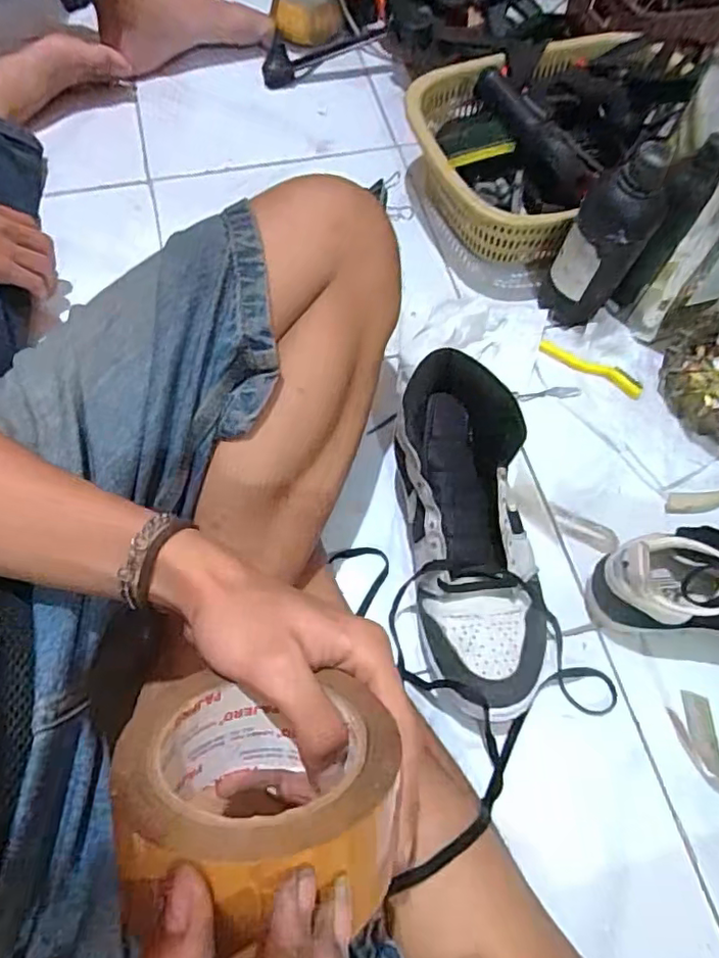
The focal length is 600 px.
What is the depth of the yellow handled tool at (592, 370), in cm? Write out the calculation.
Edge pixels: (540, 341), (642, 393)
Physical span across the line of sight: about 11.3 cm
Span in the image = sqrt((642 - 540)^2 + (393 - 341)^2) = 114 px
Depth = focal length * physical span / span in the image = 600 * 11.3 / 114 = 59.5 cm
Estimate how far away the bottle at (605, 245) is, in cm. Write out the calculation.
Edge pixels: (667, 144), (553, 323)
Physical span across the line of sight: about 19.5 cm
Span in the image = sqrt((667 - 553)^2 + (323 - 144)^2) = 212 px
Depth = focal length * physical span / span in the image = 600 * 19.5 / 212 = 55.2 cm
